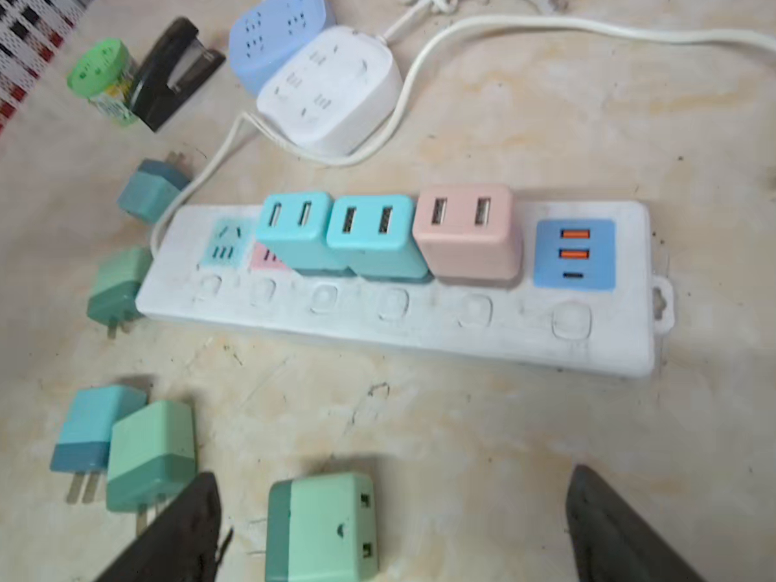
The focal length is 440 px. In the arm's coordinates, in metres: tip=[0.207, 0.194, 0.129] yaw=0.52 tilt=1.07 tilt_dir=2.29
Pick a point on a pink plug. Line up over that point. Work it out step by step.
Pink plug: pixel (468, 236)
Where the gripper would land: (479, 522)
Error right in the picture ≈ 0.020 m (measured in the arm's xy plane; from this camera angle, the point appears left of the landing spot)
Error up in the picture ≈ 0.088 m
Picture right, in the arm's axes = (cos(yaw), sin(yaw)) = (cos(0.52), sin(0.52)) = (0.868, 0.497)
Picture up, in the arm's axes = (-sin(yaw), cos(yaw)) = (-0.497, 0.868)
Move = error right × picture right + error up × picture up = 0.020 × (0.868, 0.497) + 0.088 × (-0.497, 0.868) = (-0.026, 0.086) m
New position = tip + move = (0.207, 0.194) + (-0.026, 0.086) = (0.181, 0.280) m
Length of the move = √((-0.026)² + 0.086²) = 0.090 m
Lined up to begin with (within 0.02 m)? 0.090 ≥ 0.02, so no
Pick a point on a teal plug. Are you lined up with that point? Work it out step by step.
Teal plug: pixel (157, 183)
Where the gripper would land: (479, 522)
Error right in the picture ≈ -0.227 m
Error up in the picture ≈ 0.227 m
Picture right, in the arm's axes = (cos(yaw), sin(yaw)) = (cos(0.52), sin(0.52)) = (0.868, 0.497)
Picture up, in the arm's axes = (-sin(yaw), cos(yaw)) = (-0.497, 0.868)
Move = error right × picture right + error up × picture up = -0.227 × (0.868, 0.497) + 0.227 × (-0.497, 0.868) = (-0.310, 0.084) m
New position = tip + move = (0.207, 0.194) + (-0.310, 0.084) = (-0.103, 0.278) m
Length of the move = √((-0.310)² + 0.084²) = 0.321 m
Lined up (within 0.02 m)? 0.321 ≥ 0.02, so no
